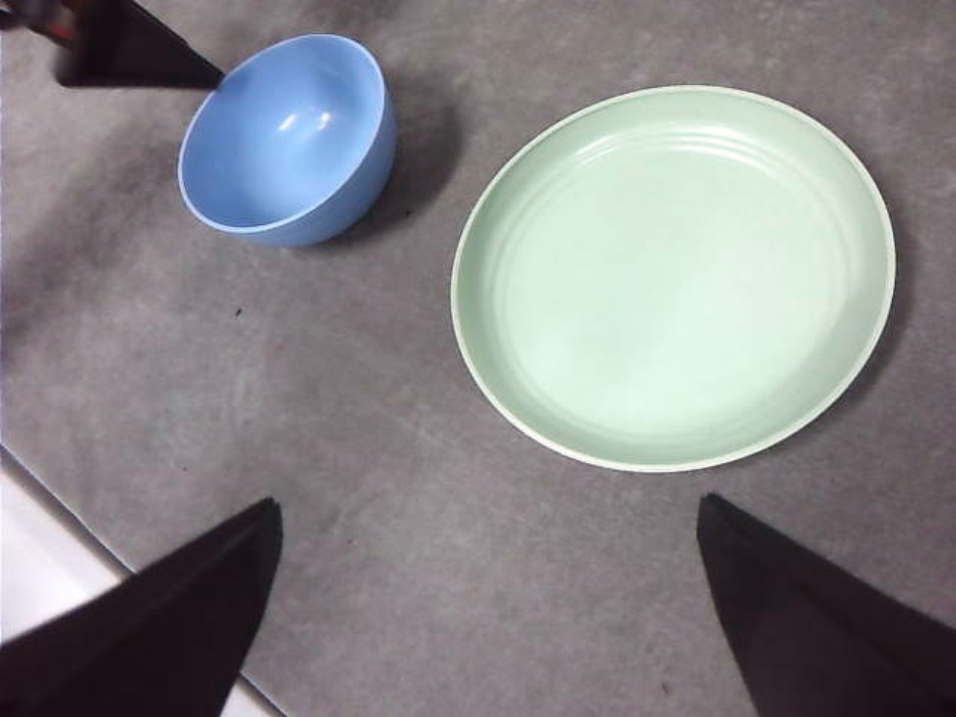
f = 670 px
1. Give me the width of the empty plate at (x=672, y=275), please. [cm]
Roughly 19.9 centimeters
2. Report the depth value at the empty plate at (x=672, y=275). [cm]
Roughly 33.4 centimeters
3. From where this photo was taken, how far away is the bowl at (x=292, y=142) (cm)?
Roughly 43.4 centimeters
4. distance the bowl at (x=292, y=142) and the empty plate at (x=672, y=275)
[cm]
Roughly 25.9 centimeters
